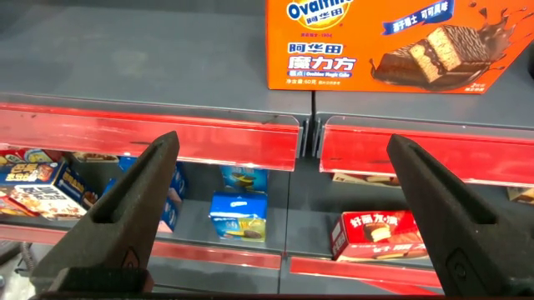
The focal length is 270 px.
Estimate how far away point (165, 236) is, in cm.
55.9
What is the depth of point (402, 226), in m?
0.457
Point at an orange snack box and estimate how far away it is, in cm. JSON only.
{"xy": [414, 46], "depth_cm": 18.4}
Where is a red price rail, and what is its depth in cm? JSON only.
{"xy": [473, 128], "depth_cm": 19.9}
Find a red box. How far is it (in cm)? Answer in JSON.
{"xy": [373, 234], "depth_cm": 45.2}
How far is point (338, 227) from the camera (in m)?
0.497
